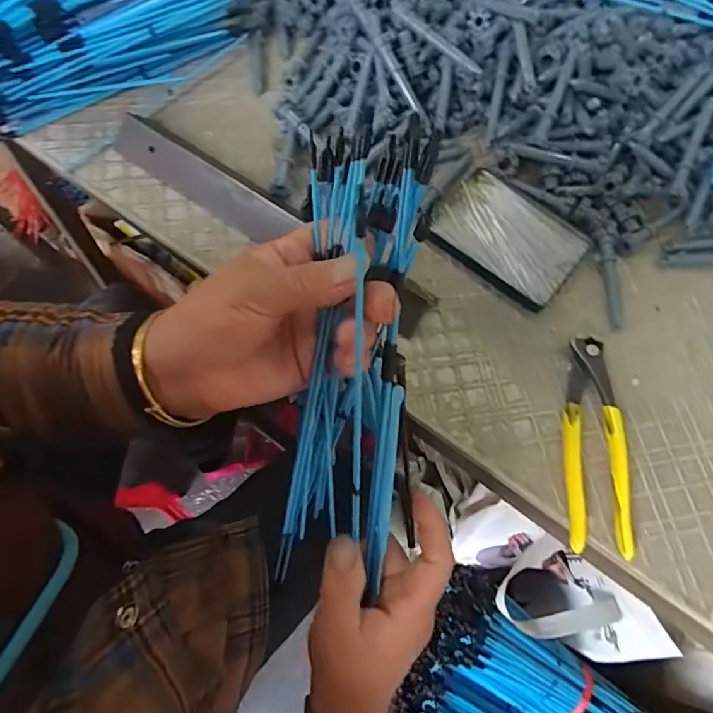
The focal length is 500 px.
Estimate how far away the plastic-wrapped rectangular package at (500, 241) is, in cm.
45.4
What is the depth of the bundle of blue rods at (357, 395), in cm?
27.2
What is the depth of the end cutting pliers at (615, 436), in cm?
38.0
